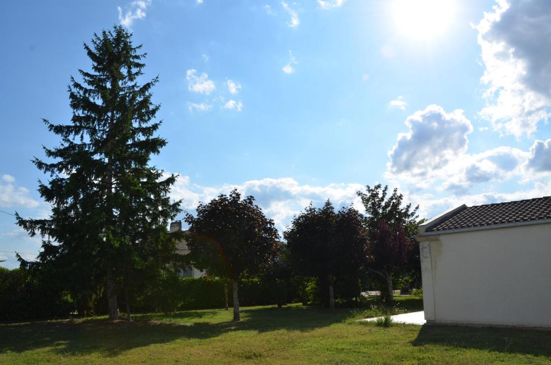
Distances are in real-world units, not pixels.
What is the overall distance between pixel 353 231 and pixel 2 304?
1690 centimetres

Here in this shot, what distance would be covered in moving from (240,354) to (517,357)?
6.02 meters

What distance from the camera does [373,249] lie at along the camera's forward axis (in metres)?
24.9

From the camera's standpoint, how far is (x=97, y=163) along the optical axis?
16.2 metres

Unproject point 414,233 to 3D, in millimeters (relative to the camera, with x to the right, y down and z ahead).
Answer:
(11243, 4118, 32312)

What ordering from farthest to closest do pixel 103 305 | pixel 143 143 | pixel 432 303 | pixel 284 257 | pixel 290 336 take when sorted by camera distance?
1. pixel 284 257
2. pixel 103 305
3. pixel 143 143
4. pixel 432 303
5. pixel 290 336

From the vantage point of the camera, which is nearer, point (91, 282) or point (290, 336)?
point (290, 336)

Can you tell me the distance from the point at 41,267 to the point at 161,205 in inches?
196

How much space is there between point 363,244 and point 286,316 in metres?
6.15

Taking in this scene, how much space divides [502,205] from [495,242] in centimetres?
313

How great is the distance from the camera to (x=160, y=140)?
17.3 m

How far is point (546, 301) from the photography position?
40.1 feet

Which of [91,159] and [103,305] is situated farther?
[103,305]

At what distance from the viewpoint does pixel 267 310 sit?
23594 millimetres

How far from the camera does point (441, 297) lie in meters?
14.2

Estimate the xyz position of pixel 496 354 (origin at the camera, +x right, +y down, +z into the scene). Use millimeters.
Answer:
(4812, 3746, 8695)

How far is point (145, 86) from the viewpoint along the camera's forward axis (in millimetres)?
18344

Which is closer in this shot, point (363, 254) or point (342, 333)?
point (342, 333)

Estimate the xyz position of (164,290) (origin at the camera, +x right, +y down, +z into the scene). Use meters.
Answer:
(-4.58, 4.44, 16.48)

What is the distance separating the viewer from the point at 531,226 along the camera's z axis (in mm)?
12648

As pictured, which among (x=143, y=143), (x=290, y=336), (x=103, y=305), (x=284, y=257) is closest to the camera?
(x=290, y=336)

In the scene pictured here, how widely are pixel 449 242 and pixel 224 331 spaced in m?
8.57

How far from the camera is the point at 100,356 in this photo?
9.57 m
